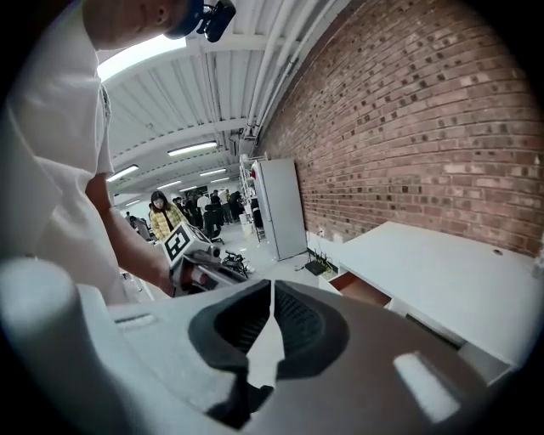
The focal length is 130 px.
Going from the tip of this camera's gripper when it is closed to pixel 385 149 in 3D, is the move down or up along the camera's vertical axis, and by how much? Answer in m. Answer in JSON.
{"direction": "up", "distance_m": 0.493}

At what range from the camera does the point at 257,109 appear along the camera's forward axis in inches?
75.59

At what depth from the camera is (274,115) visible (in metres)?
2.08

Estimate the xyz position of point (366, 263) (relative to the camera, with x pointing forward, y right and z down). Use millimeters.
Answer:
(446, 390, 196)

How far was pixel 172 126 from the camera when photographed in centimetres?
205.9

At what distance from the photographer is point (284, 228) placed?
1879 millimetres

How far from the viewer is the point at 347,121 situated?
0.84 m

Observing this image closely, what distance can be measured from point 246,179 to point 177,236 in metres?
2.83

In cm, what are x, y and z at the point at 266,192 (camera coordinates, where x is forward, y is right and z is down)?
(173.5, -7.2, -32.4)

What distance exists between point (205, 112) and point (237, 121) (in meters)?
0.81

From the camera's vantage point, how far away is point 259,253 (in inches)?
93.36

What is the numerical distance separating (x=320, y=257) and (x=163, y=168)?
5762mm

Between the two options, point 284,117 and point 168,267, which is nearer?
point 168,267

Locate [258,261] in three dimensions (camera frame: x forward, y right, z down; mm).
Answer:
(2102, -217, 757)

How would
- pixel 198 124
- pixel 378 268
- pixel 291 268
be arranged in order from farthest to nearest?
pixel 198 124 → pixel 291 268 → pixel 378 268

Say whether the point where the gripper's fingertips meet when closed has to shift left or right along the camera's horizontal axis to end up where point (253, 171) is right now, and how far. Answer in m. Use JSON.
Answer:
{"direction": "left", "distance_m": 0.261}

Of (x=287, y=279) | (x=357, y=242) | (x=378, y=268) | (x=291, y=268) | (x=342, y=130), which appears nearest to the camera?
(x=378, y=268)

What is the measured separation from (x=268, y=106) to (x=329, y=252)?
2440 millimetres

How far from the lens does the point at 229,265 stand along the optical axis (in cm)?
124.7

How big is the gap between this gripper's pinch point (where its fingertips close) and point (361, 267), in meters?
0.52

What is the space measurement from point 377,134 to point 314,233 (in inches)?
56.92

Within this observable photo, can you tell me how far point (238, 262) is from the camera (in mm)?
1357

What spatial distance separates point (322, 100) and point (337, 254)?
1414 millimetres

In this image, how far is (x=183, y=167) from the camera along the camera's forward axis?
4132mm

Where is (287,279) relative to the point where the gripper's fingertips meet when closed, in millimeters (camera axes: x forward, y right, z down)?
(1394, 204, 735)

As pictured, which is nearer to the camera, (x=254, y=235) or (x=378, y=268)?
(x=378, y=268)

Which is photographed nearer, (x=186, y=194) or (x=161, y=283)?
(x=161, y=283)
